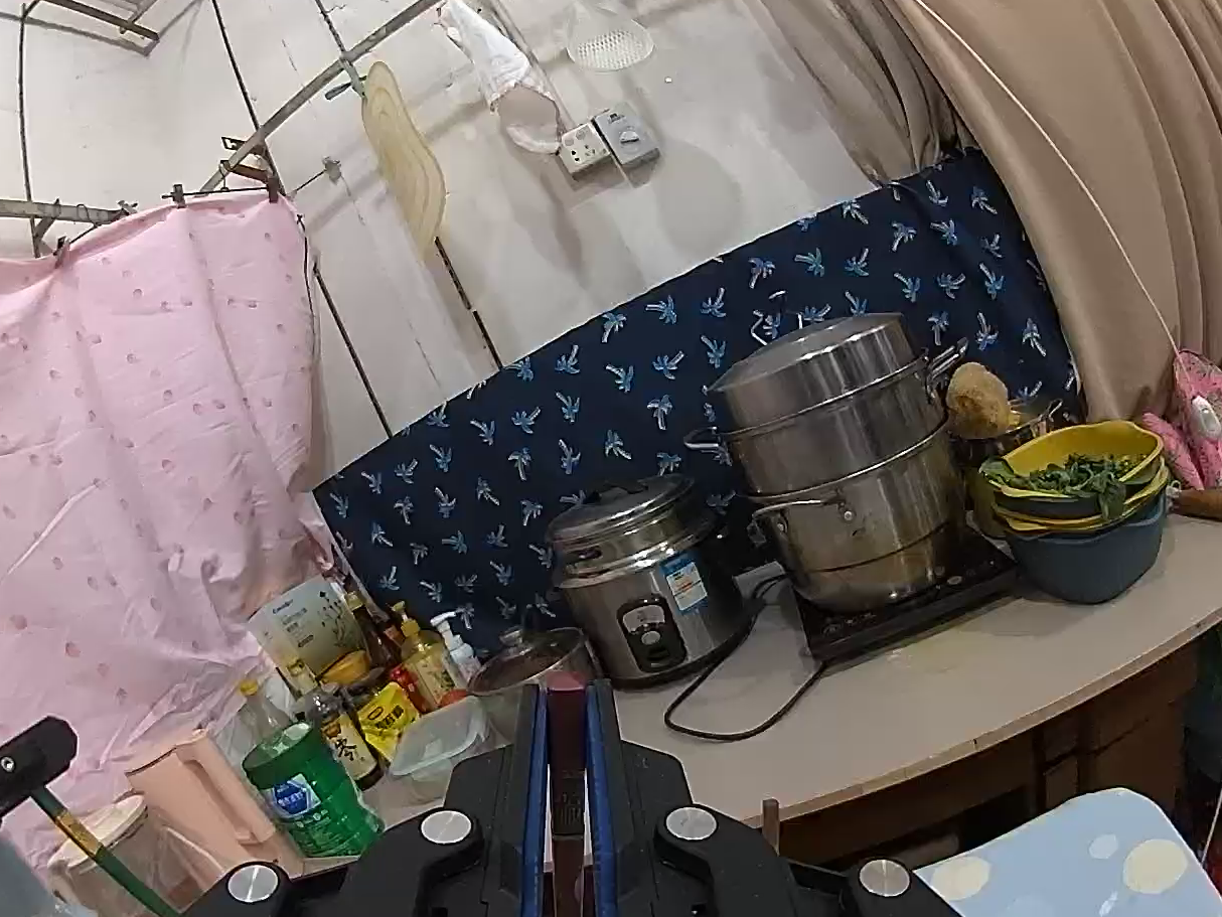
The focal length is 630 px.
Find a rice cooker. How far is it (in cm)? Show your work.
Position in the image: (638, 571)
Edges: (567, 606), (716, 557)
Span in the image = √((716 - 567)² + (606 - 557)²) = 157 px
True span ≈ 22.2 cm
Depth = focal length × true span / span in the image = 630 × 22.2 / 157 = 89.1 cm
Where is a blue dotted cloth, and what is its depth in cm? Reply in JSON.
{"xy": [1046, 880], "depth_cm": 30.5}
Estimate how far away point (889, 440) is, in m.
0.613
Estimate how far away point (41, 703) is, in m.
0.576
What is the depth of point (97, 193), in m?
0.967
